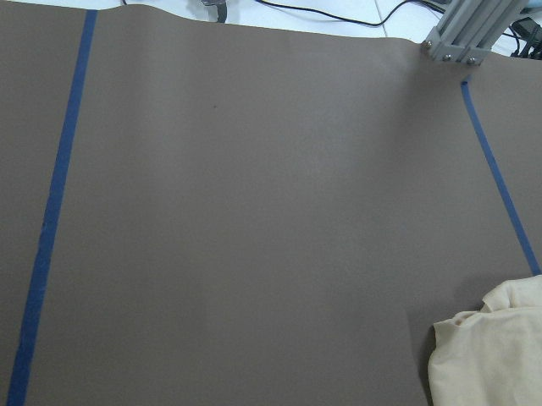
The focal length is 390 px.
Taking depth into account, pixel (290, 117) and pixel (301, 271) are 15.2 centimetres apart.
A string stretched from pixel (302, 153) to pixel (129, 262) would measure 17.3 centimetres.
Of pixel (301, 271) and pixel (290, 117), the shallower in depth is pixel (301, 271).
Taking depth into account, pixel (319, 378) and pixel (297, 270) are 7.7 centimetres apart.
Relative to the camera, pixel (297, 270) sits at a depth of 30.1 centimetres.
Pixel (302, 153) has a depth from the camera of 35.5 centimetres.
As far as I can tell, pixel (129, 262) is 27.9 centimetres from the camera.
The range from the camera to pixel (73, 114) is 32.7 centimetres.
